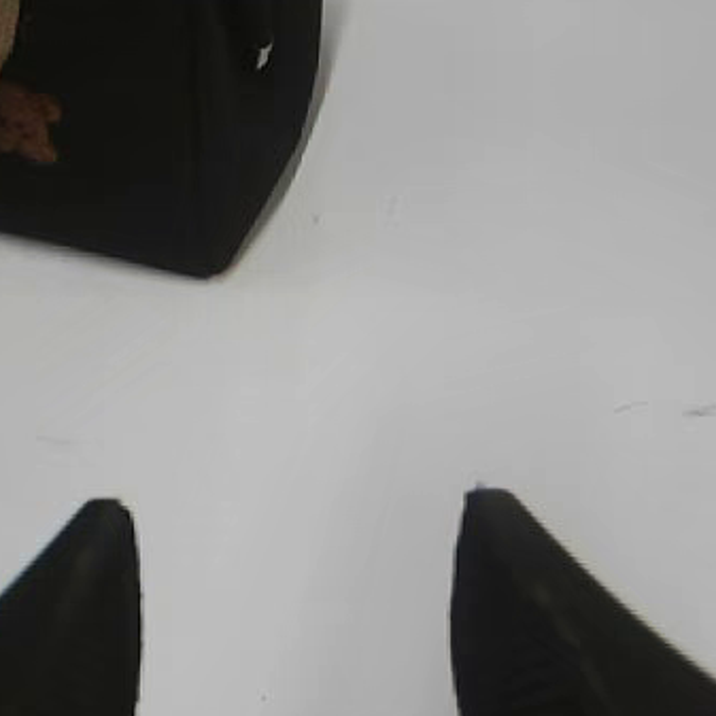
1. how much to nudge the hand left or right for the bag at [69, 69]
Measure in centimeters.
Should be 7.6 cm left.
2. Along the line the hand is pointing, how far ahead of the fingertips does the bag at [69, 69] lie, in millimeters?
About 274 mm.
